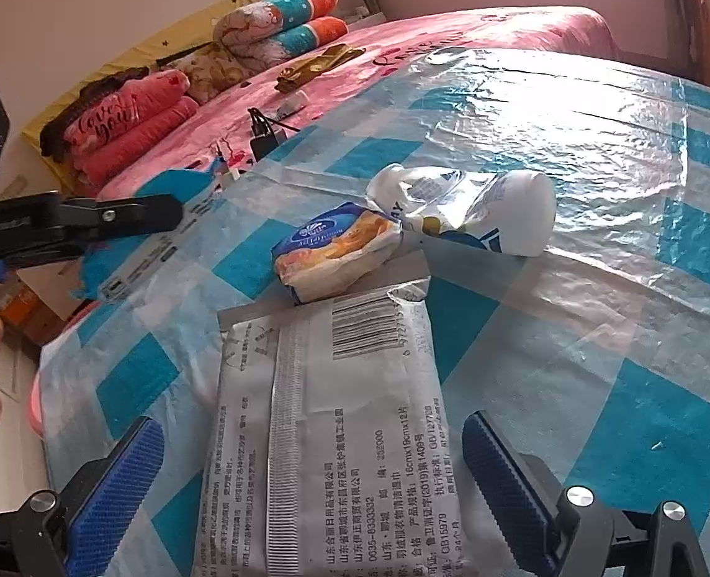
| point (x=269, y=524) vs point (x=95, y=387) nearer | Point (x=269, y=524) |
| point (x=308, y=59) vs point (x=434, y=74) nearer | Point (x=434, y=74) |
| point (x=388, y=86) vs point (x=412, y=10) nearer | Point (x=388, y=86) |
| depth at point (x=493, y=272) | 162 mm |
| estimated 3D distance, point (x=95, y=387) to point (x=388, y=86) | 373 mm |
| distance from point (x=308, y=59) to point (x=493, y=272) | 1272 mm |
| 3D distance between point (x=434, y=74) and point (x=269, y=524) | 421 mm |
